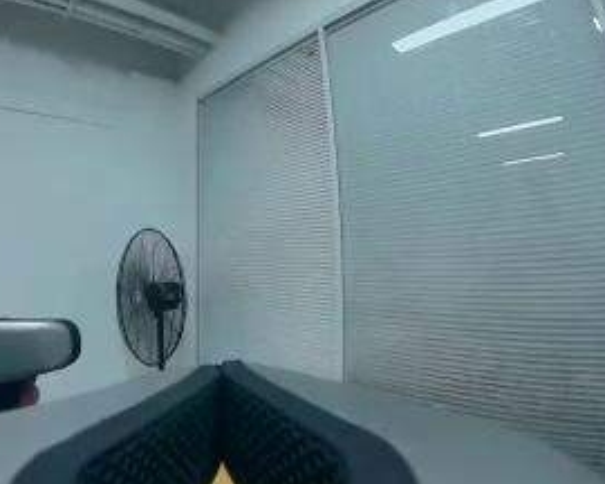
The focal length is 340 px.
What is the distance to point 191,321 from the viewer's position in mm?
2160

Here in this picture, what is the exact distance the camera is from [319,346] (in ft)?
5.033

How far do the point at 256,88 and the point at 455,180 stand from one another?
1.185m

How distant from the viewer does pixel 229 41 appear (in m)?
1.929

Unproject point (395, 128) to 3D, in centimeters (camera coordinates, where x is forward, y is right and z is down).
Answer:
(129.7, 37.2, -42.9)

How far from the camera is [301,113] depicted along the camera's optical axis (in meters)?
1.585

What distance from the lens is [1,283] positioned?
4.581 ft

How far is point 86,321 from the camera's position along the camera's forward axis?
5.749ft

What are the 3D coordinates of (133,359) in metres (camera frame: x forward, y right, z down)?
(1.956, -1.040, 0.782)

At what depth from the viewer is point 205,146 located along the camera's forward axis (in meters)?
2.102

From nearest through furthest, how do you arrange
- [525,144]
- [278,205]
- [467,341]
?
[525,144], [467,341], [278,205]

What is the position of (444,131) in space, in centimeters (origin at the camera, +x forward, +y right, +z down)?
(117.9, 51.9, -38.0)

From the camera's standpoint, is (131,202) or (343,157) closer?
(343,157)

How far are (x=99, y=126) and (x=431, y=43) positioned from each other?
75.68 inches

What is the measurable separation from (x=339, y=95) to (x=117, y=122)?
1470mm

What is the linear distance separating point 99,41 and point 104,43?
3.6 centimetres

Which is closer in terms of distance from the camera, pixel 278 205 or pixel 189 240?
pixel 278 205

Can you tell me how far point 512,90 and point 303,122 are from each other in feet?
2.945

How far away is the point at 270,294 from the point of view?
1729 millimetres

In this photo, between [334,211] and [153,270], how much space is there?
107.8 centimetres

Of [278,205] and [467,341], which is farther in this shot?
[278,205]

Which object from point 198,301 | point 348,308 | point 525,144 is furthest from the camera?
point 198,301

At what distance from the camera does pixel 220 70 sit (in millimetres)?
1989
